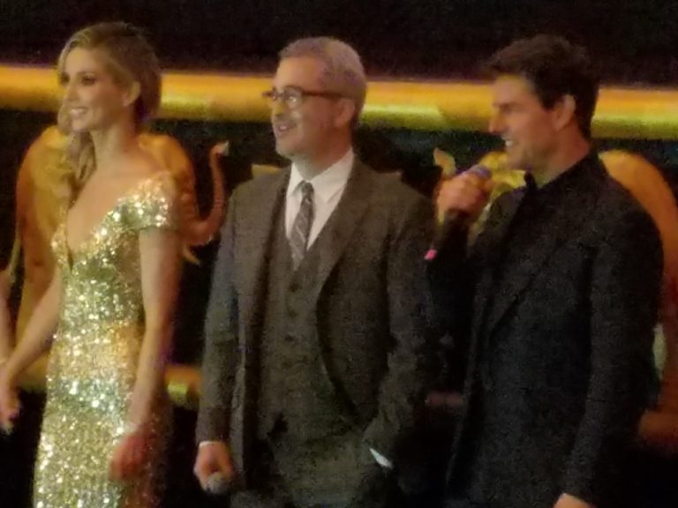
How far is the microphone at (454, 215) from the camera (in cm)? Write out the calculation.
Opposite edges: (482, 164), (426, 260)
Physical span across the line of sight ~ 22.6 cm
Span in the image = sqrt((482 - 426)**2 + (260 - 164)**2) = 111 px
Focal length ~ 510 px
Distance from the camera = focal length * physical span / span in the image = 510 * 22.6 / 111 = 103.8 cm
